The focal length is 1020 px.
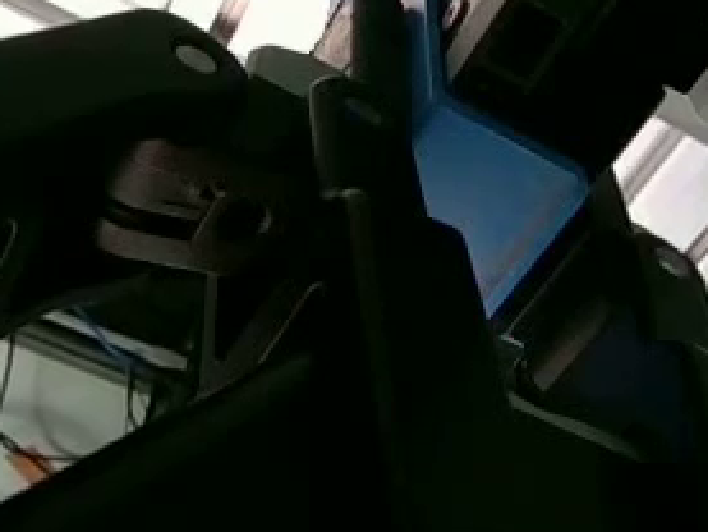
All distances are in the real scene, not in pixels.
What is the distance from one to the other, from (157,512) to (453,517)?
0.066 feet

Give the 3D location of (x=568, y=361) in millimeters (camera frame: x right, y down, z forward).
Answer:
(27, 12, 127)

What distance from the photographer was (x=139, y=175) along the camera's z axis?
10.6cm

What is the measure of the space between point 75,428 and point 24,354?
0.453 ft

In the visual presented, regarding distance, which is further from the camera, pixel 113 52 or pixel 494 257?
pixel 494 257

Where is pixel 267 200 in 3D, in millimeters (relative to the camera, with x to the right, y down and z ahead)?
(-9, -7, 111)

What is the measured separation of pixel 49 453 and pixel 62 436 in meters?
0.046

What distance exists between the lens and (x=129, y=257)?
0.360 feet

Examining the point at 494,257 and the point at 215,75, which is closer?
the point at 215,75

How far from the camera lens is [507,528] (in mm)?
73

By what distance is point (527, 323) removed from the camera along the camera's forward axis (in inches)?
5.49

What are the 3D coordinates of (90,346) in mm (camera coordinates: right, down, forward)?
(-339, 102, 1335)

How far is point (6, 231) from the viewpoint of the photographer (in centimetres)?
9.5

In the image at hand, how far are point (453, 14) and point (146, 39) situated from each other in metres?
0.045

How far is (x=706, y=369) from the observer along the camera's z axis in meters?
0.101

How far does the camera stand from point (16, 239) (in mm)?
98

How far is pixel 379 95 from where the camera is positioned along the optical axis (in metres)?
0.123

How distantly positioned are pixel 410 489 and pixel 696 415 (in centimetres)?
3.6

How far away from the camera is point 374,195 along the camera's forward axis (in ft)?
0.331
